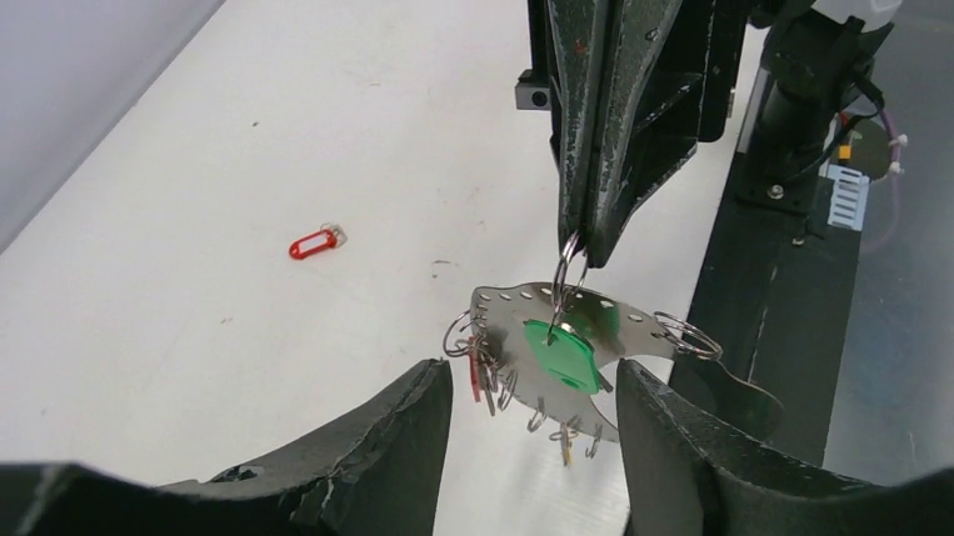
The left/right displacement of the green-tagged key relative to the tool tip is one centimetre right.
